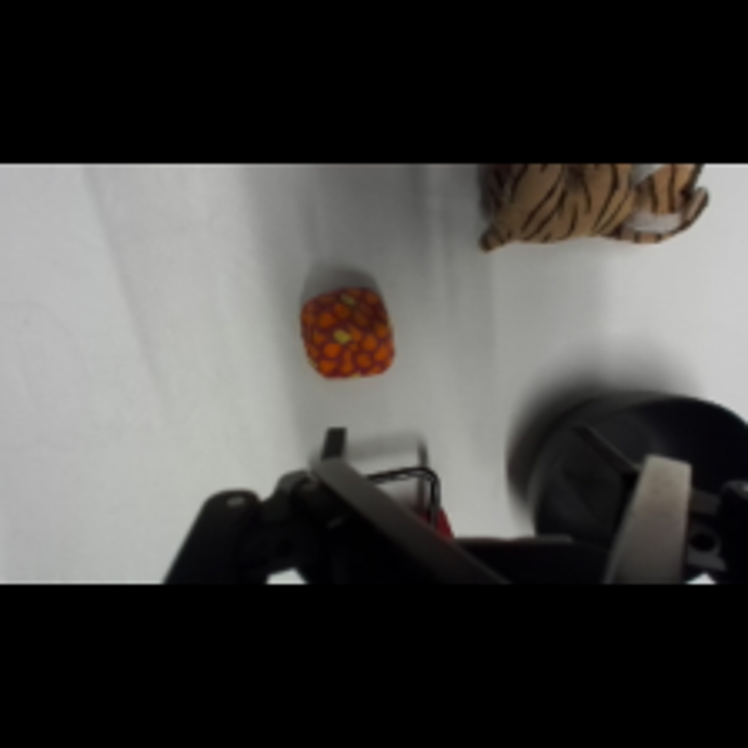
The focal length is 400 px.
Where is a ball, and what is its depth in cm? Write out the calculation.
Location: (348, 332)
Opposite edges: (302, 332), (392, 332)
Apparent size = 392 - 302 = 90 px
True size ~ 6.0 cm
Depth = focal length * true size / apparent size = 400 * 6.0 / 90 = 26.7 cm
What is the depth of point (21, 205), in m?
0.272
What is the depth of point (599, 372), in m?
0.335
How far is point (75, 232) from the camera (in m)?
0.279
